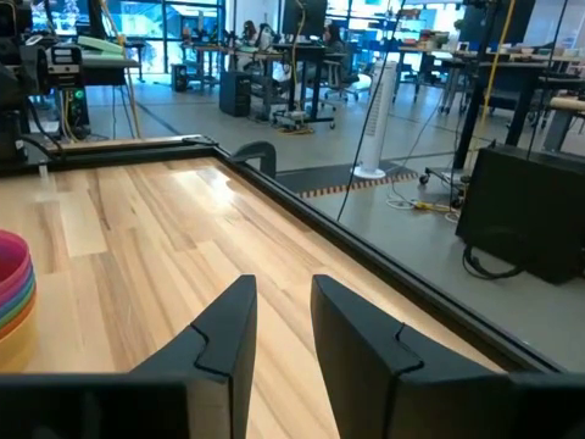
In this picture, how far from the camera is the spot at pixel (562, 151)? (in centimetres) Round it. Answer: The depth is 221 cm.
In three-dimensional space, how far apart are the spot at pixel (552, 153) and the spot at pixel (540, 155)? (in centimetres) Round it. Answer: Close to 13 cm.
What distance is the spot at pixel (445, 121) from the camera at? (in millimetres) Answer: The depth is 4583 mm.
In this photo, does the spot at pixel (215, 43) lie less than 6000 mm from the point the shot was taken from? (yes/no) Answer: Yes.
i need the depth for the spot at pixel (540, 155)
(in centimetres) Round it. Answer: Depth: 204 cm.
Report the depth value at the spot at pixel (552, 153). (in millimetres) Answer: Depth: 2117 mm.
